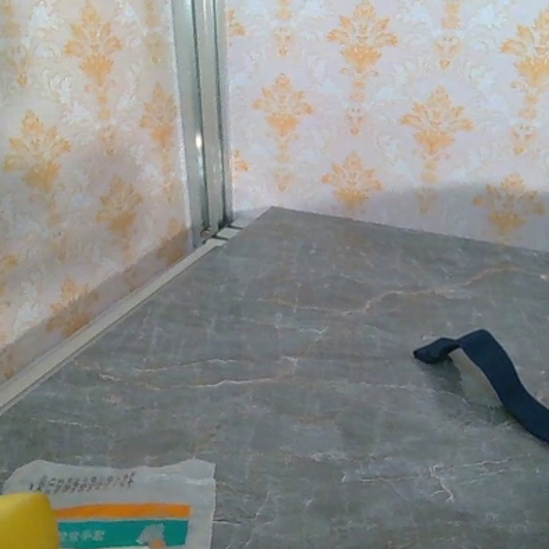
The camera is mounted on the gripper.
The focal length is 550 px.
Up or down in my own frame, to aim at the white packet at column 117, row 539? down
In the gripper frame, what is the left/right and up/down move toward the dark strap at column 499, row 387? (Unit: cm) right 9.9 cm, then down 9.2 cm
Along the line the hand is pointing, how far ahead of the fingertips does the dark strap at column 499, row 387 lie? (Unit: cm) about 18.5 cm
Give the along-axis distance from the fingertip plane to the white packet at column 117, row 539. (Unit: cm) about 8.7 cm
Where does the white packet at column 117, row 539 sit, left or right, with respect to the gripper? left
